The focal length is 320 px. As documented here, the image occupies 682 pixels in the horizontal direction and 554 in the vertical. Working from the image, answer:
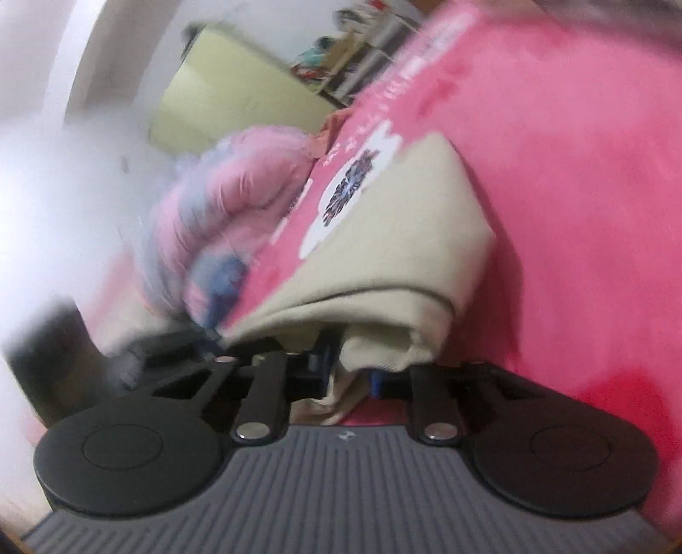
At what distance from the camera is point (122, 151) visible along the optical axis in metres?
1.96

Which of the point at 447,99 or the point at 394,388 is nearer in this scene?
the point at 394,388

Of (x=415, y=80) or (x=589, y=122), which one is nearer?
(x=589, y=122)

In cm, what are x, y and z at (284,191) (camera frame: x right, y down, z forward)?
(-17.7, -20.4, 88.6)

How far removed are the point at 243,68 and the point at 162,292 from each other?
1734 mm

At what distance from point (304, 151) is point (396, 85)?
17.32 inches

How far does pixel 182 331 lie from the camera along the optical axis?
0.21 metres

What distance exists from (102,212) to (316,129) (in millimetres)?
1589

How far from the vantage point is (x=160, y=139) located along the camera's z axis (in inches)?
86.86

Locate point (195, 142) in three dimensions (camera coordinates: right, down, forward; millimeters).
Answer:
(-1202, -966, 2205)

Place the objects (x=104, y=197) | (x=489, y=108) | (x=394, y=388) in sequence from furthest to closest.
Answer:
(x=104, y=197) > (x=489, y=108) > (x=394, y=388)

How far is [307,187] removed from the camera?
0.84 metres

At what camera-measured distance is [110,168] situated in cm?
179.2

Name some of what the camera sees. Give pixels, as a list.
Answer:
- beige cloth [405, 256]

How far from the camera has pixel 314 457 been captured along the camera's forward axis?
4.9 cm

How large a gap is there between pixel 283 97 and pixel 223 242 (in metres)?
1.58

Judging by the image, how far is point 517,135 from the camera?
170 mm

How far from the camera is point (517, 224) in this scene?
0.13 meters
